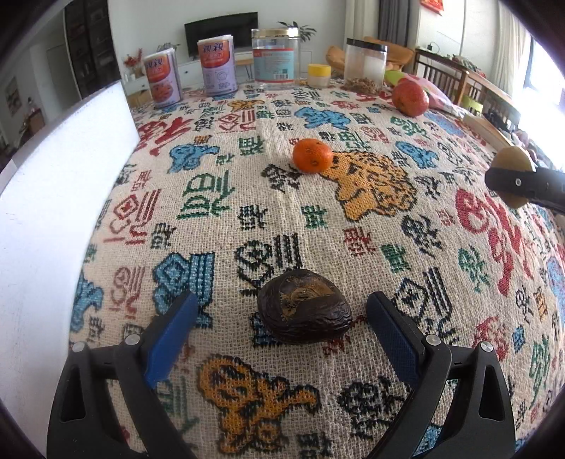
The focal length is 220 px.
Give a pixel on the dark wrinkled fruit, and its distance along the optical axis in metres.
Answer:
(304, 310), 0.084 metres

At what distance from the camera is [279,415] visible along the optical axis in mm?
77

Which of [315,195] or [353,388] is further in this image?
[315,195]

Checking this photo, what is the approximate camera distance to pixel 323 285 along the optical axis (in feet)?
0.310

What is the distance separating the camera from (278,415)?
7.7cm

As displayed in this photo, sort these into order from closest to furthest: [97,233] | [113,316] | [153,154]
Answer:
[113,316], [97,233], [153,154]

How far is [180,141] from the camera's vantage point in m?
0.229

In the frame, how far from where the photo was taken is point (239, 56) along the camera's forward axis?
6.045ft

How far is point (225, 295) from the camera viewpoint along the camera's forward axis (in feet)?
0.383

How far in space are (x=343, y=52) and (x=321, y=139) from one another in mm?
2057

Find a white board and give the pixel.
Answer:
(53, 218)

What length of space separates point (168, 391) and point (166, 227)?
0.371ft

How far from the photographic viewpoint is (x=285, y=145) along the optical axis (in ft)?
0.682

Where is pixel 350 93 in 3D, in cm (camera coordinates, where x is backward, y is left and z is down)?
(-33.7, -13.5, -26.7)

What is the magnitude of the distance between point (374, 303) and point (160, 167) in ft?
0.736

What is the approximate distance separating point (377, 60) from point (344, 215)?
1.231ft

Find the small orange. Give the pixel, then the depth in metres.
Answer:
[313,155], 0.164 metres

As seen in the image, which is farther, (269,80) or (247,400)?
(269,80)

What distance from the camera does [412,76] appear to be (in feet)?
1.063

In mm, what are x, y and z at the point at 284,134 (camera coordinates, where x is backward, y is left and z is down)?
(-224, -5, -110)
